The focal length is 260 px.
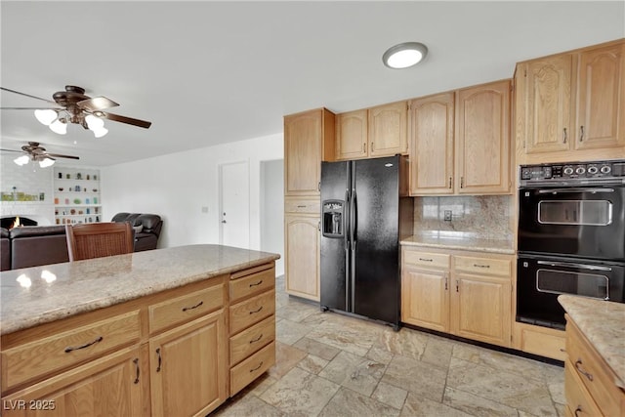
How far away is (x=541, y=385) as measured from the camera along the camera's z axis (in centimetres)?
176

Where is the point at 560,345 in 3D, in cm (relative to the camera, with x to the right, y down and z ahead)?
(182, 101, 191)

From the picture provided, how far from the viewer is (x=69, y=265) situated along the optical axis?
153cm

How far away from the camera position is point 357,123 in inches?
117

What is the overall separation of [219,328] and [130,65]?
2.10m

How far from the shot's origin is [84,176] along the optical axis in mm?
7355

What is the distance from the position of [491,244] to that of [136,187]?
295 inches

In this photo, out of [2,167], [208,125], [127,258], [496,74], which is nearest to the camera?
[127,258]

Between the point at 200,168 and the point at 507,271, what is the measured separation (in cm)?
505

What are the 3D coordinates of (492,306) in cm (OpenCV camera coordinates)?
(148, 80, 214)

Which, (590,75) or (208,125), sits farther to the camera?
(208,125)

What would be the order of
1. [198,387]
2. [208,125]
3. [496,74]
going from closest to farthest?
[198,387], [496,74], [208,125]

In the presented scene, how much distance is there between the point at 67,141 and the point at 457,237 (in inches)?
242

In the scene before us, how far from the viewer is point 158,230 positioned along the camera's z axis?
579 centimetres

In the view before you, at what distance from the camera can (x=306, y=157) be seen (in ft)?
10.1

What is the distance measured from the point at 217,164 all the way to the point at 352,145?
114 inches

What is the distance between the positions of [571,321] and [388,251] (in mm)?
1560

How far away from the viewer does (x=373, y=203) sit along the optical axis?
258 cm

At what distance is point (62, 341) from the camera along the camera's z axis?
35.8 inches

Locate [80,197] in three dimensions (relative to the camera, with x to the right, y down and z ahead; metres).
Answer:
(-6.46, -0.30, 7.23)

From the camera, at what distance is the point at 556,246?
1894mm

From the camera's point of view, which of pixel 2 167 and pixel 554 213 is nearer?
pixel 554 213

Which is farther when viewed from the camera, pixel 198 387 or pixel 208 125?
pixel 208 125
